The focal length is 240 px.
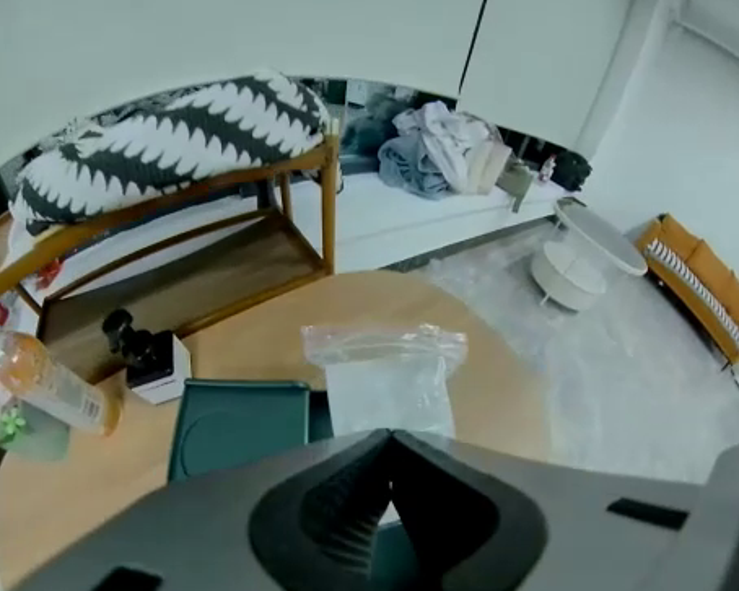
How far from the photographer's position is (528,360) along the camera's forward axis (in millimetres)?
923

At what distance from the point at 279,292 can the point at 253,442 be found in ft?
0.849

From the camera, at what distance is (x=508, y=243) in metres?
1.540

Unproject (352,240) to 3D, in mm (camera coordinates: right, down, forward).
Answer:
(-60, -193, 852)

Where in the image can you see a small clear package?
(380, 367)

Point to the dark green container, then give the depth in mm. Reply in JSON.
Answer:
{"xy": [235, 425], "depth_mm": 212}

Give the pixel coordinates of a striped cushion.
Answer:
(178, 158)

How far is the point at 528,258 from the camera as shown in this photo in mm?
1464

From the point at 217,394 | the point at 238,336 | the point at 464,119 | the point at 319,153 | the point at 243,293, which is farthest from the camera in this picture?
the point at 464,119

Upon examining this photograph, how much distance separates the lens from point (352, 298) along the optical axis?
0.425 m

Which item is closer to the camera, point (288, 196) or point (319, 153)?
point (319, 153)

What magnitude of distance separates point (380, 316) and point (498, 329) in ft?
2.768

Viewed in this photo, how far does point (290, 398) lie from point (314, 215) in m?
0.678

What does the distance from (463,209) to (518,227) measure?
0.843 metres

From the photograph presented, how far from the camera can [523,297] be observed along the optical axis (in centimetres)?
119.2

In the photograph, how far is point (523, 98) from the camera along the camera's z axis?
99.5cm

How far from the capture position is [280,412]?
226 millimetres

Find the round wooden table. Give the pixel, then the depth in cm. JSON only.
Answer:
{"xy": [513, 376], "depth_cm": 36.3}

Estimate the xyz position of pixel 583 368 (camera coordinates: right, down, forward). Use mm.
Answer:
(1037, 345, 918)

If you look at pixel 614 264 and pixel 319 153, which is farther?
pixel 614 264

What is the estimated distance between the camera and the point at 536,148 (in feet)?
4.922
